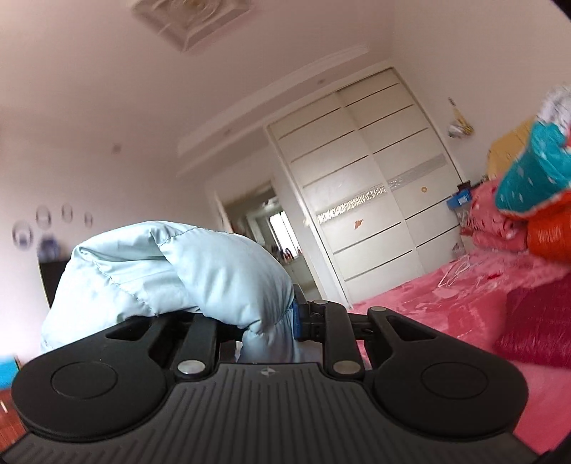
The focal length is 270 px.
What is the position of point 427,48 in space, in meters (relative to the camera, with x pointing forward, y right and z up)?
(1.518, 1.217, 1.454)

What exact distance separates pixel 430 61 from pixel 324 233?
200.4cm

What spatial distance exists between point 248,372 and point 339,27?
246.7 cm

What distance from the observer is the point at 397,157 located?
250.4cm

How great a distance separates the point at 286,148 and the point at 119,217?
6.187ft

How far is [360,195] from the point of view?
263.0 centimetres

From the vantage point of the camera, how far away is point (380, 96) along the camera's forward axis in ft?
8.328

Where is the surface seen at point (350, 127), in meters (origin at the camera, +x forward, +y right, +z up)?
(2.653, 0.794, 1.088)

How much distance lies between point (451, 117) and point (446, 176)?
2.407 feet

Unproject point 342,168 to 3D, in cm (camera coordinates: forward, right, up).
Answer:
(268.8, 68.5, 63.0)

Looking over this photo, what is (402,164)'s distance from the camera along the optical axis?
8.164ft

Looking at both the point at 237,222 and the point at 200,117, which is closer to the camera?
the point at 200,117

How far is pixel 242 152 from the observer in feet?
10.285

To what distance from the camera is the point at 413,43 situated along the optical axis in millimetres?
1651

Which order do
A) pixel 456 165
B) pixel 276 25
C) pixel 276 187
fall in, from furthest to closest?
pixel 276 187
pixel 456 165
pixel 276 25

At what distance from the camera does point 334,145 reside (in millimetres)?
2710

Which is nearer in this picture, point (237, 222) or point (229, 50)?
point (229, 50)

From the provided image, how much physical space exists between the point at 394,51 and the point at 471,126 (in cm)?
118.7

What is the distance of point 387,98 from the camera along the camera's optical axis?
251.8cm

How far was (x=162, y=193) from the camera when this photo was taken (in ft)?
8.265

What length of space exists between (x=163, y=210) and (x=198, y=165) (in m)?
0.868

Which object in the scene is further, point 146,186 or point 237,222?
point 237,222

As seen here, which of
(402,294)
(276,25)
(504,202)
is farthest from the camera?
(276,25)
